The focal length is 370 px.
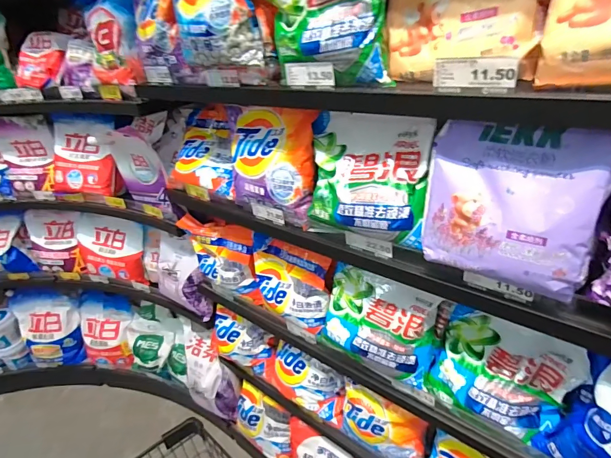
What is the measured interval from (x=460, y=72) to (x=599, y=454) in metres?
0.543

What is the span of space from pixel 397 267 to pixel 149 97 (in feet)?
2.363

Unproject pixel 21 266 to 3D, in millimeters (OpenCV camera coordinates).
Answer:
(-1212, 161, 1562)

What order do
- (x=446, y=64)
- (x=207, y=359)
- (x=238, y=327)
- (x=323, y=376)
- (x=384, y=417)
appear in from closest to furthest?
(x=446, y=64), (x=384, y=417), (x=323, y=376), (x=238, y=327), (x=207, y=359)

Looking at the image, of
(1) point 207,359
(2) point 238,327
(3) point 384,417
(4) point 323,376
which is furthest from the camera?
(1) point 207,359

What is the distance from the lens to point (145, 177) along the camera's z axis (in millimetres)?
1118

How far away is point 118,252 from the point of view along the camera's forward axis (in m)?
1.443

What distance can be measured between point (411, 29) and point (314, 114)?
20.9 centimetres

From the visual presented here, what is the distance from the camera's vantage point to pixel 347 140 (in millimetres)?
633

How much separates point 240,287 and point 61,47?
873 mm

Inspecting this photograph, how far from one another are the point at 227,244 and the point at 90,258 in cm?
83.7

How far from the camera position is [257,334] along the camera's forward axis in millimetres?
1135

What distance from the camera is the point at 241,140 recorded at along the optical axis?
2.571 feet

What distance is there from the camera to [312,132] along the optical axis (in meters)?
0.672

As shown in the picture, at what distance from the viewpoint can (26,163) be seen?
4.399 feet

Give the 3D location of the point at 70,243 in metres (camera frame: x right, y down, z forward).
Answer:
(-0.968, 0.061, 1.510)

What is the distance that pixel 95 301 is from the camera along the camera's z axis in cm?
173.5

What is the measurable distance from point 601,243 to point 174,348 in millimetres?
1592

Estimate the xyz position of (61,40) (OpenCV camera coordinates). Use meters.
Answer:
(-0.713, -0.549, 1.069)

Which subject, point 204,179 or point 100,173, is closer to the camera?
point 204,179

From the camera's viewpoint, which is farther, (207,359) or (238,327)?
(207,359)

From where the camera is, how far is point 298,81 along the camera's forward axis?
57.6 centimetres

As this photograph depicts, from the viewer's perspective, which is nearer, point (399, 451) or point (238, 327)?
point (399, 451)
